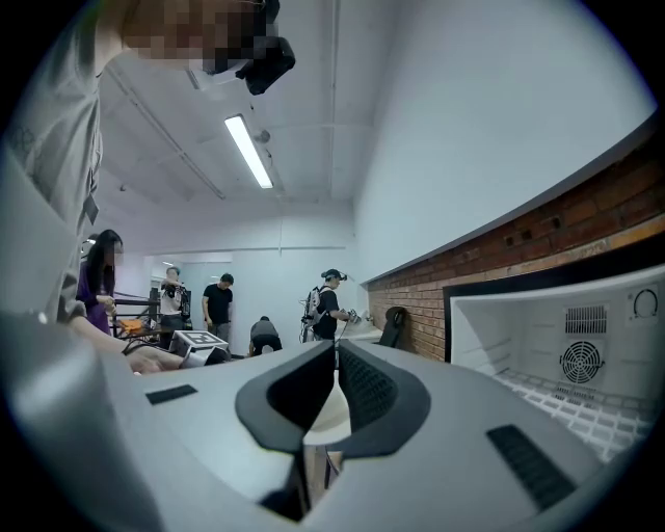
which nearer the surface at x=367, y=127 vs the surface at x=365, y=311 ... the surface at x=367, y=127
the surface at x=339, y=186 vs the surface at x=391, y=214 closest ... the surface at x=391, y=214
closest between the surface at x=262, y=231 and the surface at x=383, y=140 ... the surface at x=383, y=140
